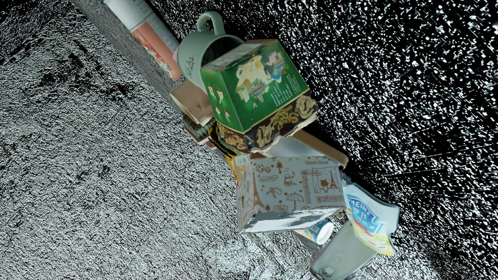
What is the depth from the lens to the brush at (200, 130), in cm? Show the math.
Edge pixels: (213, 117), (212, 149)
Real size parallel to the image plane ~ 7.7 cm
Apparent size = sqrt((213 - 212)**2 + (149 - 117)**2) = 32 px
Focal length ~ 360 px
Depth = focal length * real size / apparent size = 360 * 7.7 / 32 = 86.6 cm
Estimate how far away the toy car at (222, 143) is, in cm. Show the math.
Edge pixels: (214, 120), (244, 153)
Real size parallel to the image plane ~ 7.9 cm
Apparent size = sqrt((244 - 214)**2 + (153 - 120)**2) = 45 px
Depth = focal length * real size / apparent size = 360 * 7.9 / 45 = 63.2 cm
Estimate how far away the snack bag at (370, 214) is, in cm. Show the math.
Edge pixels: (341, 172), (394, 254)
Real size parallel to the image plane ~ 15.8 cm
Apparent size = sqrt((394 - 341)**2 + (254 - 172)**2) = 98 px
Depth = focal length * real size / apparent size = 360 * 15.8 / 98 = 58.0 cm
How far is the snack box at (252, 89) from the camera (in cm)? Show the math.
Edge pixels: (238, 45), (289, 136)
Real size parallel to the image plane ~ 12.7 cm
Apparent size = sqrt((289 - 238)**2 + (136 - 45)**2) = 104 px
Depth = focal length * real size / apparent size = 360 * 12.7 / 104 = 44.0 cm
